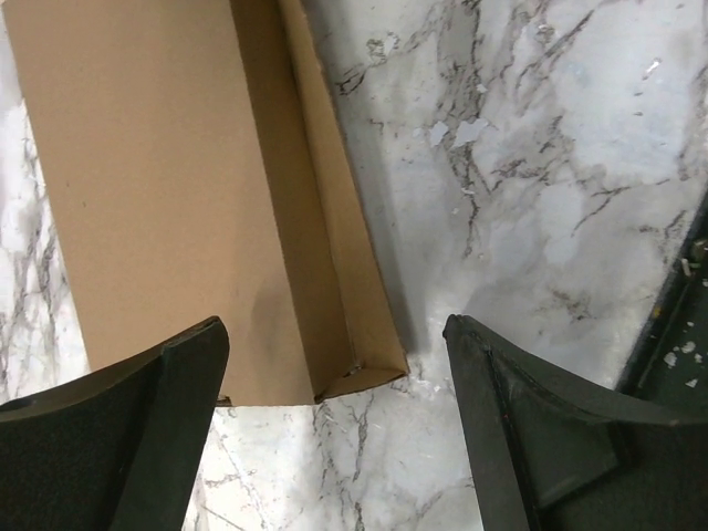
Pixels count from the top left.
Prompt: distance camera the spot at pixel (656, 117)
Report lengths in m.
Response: approximately 0.128 meters

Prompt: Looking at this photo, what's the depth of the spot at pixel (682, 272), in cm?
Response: approximately 13.1 centimeters

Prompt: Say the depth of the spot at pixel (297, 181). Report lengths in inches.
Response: approximately 6.5 inches

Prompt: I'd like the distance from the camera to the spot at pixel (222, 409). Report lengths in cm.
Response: approximately 22.1 centimeters

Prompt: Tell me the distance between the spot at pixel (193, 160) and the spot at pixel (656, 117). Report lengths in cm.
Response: approximately 15.8 centimeters

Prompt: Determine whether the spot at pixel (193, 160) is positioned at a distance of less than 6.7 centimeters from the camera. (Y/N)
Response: N

